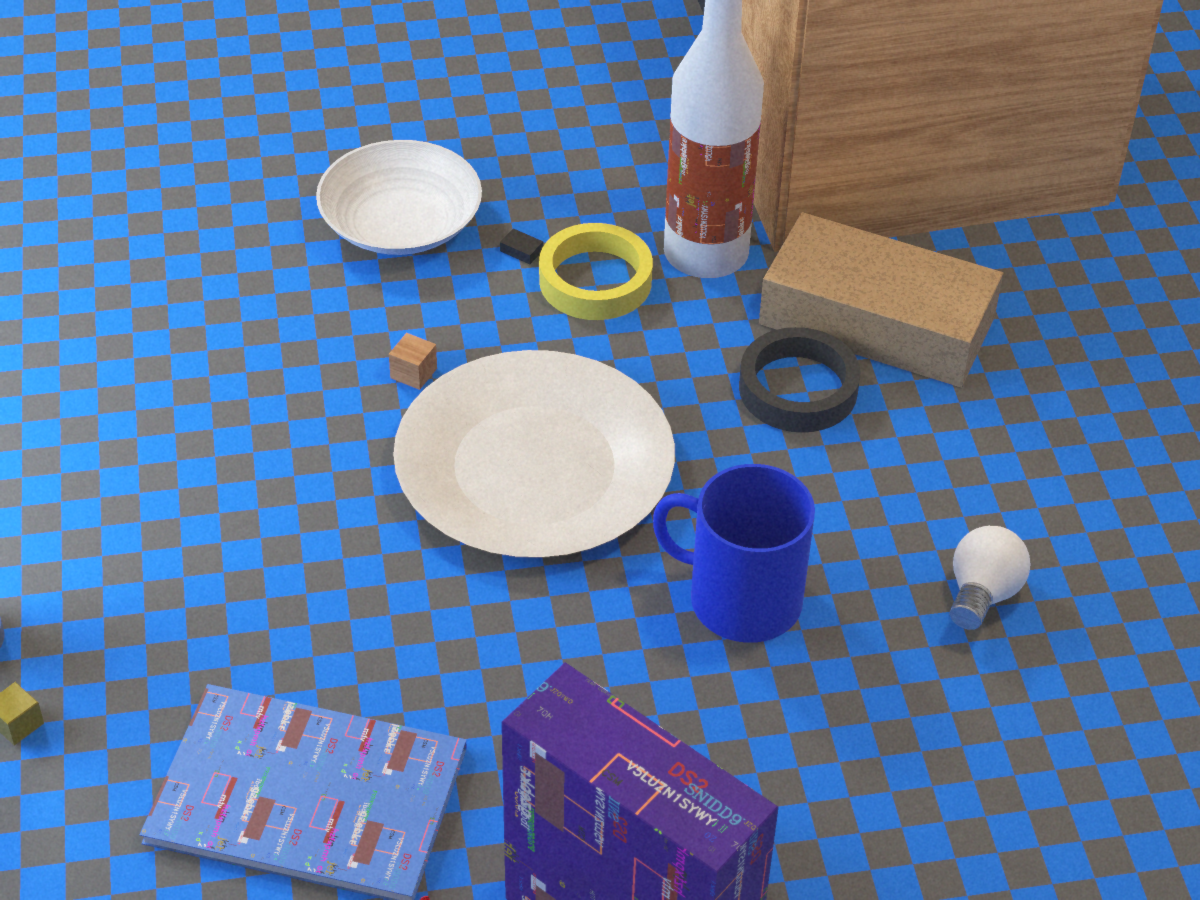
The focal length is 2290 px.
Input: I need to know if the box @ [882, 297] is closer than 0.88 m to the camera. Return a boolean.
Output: false
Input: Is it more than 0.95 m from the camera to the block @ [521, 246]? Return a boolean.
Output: true
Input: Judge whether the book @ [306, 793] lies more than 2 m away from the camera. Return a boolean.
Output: false
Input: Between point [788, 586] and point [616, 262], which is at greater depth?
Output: point [616, 262]
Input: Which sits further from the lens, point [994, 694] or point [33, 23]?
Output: point [33, 23]
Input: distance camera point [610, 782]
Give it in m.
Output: 1.40 m
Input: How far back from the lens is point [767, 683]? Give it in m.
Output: 1.71 m
